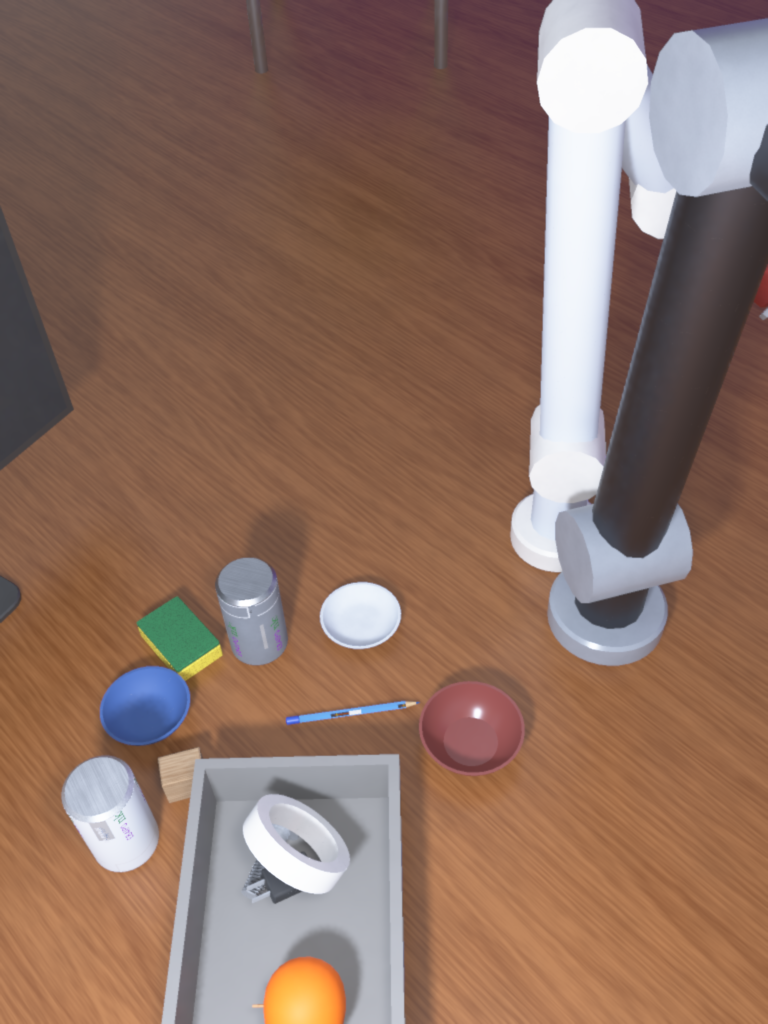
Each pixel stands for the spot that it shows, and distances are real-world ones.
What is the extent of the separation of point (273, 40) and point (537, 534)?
1.53m

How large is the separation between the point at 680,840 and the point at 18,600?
2.605ft

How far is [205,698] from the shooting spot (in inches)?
43.81

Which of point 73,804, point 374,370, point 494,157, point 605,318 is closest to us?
point 73,804

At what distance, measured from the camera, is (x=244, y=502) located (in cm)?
130.6

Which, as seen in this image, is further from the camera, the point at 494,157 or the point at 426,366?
the point at 494,157

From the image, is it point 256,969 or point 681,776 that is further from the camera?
point 681,776

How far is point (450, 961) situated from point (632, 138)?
29.69 inches

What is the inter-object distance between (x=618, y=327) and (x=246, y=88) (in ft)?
3.40

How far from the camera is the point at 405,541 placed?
49.32 inches

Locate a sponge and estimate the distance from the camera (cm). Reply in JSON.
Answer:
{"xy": [179, 638], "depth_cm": 113.3}

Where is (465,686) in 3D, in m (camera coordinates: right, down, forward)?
(0.088, 0.188, 1.075)

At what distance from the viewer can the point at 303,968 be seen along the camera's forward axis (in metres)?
0.85

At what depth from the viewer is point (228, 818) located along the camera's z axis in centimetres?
101.6

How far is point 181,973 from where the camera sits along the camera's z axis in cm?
85.4

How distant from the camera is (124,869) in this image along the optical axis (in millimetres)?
978

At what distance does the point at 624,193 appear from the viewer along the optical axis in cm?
176.1

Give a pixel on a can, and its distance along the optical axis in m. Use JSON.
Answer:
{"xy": [252, 610], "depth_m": 1.056}

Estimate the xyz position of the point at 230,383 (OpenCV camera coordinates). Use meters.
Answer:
(-0.224, -0.188, 1.462)
